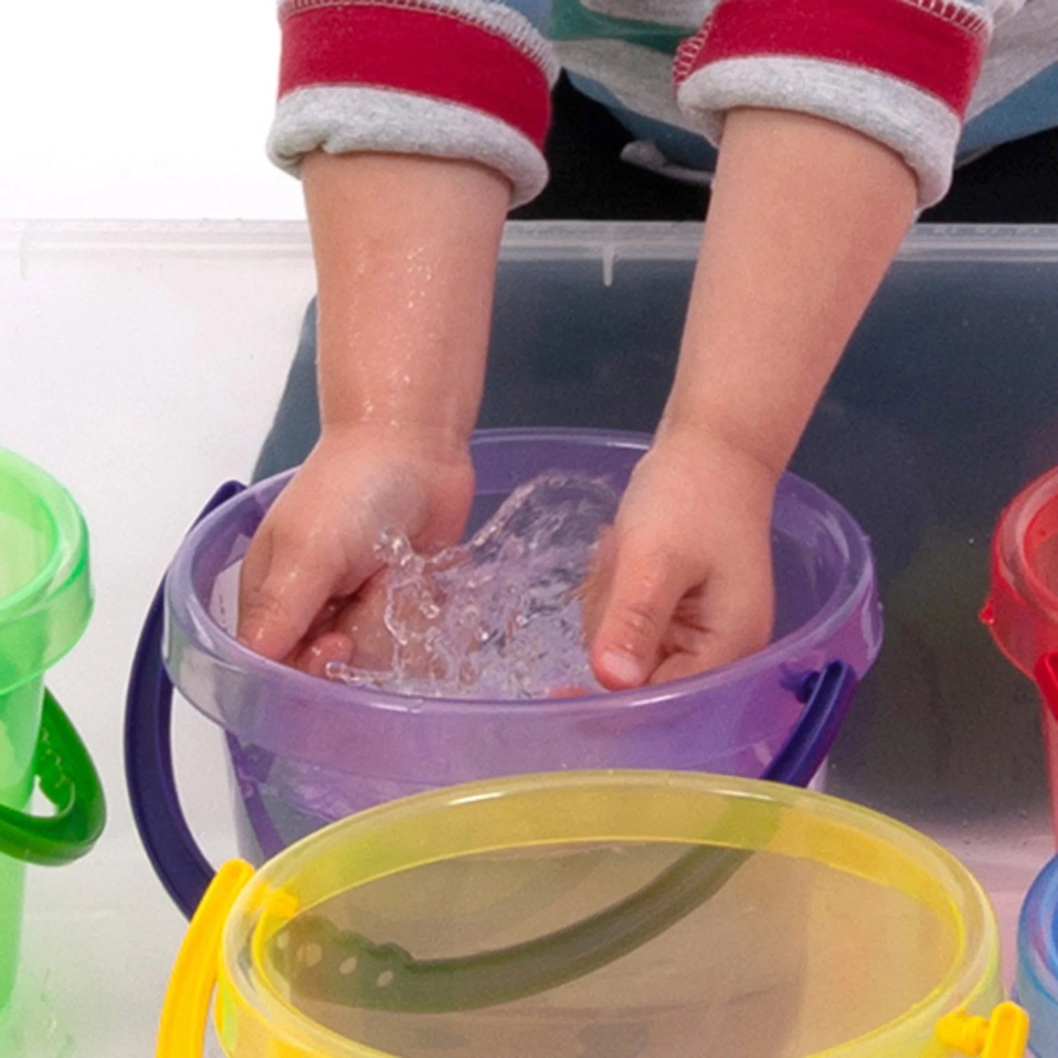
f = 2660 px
Prompt: What distance is there between the purple bucket handle near x=162, y=778 and the purple bucket rim near x=583, y=702 in centimetres?
Response: 13.1

Prompt: Estimate the physical length of the purple bucket rim near x=583, y=702 from the picture. (Unit: centimetres)
Response: 16.9

Prompt: How long does the purple translucent bucket near x=470, y=741 measure from end to end in centimetres?
Response: 18.0

Prompt: What depth does the camera see the purple translucent bucket near x=470, y=741 at in centimetres?
Response: 60.4

